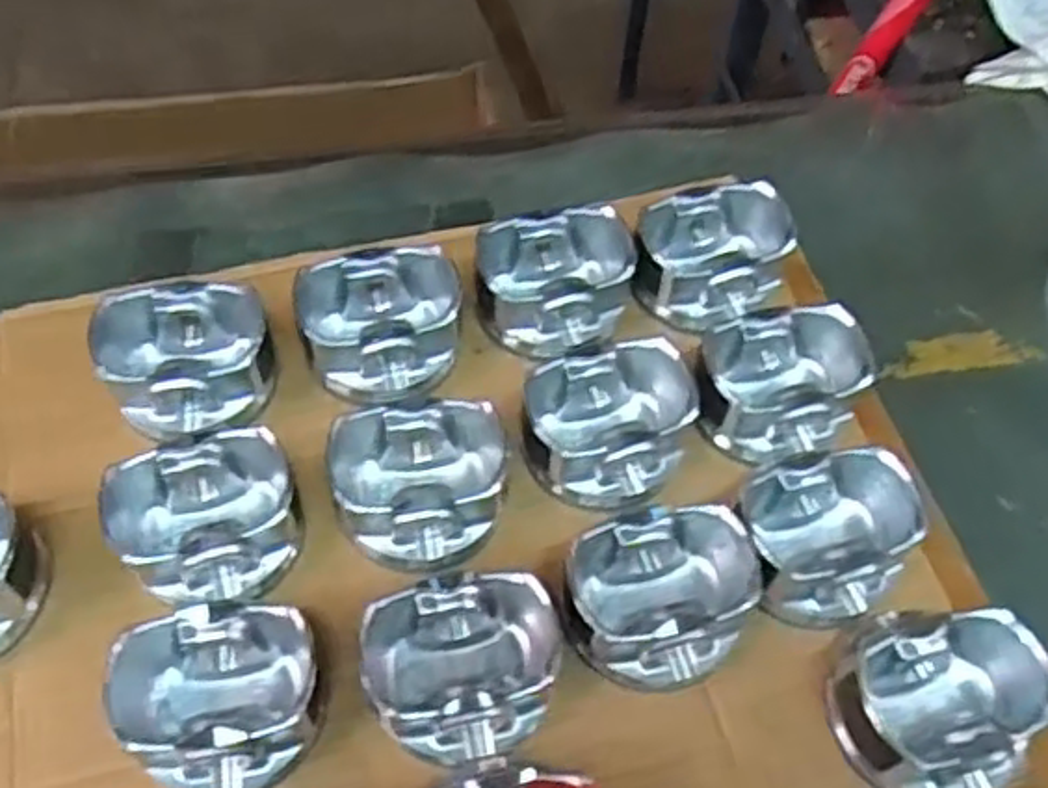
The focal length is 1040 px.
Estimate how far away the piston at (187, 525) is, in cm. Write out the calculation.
Opposite edges: (98, 515), (302, 515)
Real size ≈ 8.1 cm
Size in the image = 302 − 98 = 204 px
Depth = focal length × real size ÷ size in the image = 1040 × 8.1 ÷ 204 = 41.3 cm
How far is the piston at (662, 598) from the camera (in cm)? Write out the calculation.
Opposite edges: (563, 593), (761, 593)
Real size ≈ 7.8 cm
Size in the image = 761 − 563 = 198 px
Depth = focal length × real size ÷ size in the image = 1040 × 7.8 ÷ 198 = 41.0 cm
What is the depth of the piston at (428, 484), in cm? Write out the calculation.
Opposite edges: (328, 482), (507, 482)
Real size ≈ 7.3 cm
Size in the image = 507 − 328 = 179 px
Depth = focal length × real size ÷ size in the image = 1040 × 7.3 ÷ 179 = 42.4 cm
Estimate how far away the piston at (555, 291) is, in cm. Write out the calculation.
Opposite edges: (474, 271), (635, 271)
Real size ≈ 7.4 cm
Size in the image = 635 − 474 = 161 px
Depth = focal length × real size ÷ size in the image = 1040 × 7.4 ÷ 161 = 47.8 cm
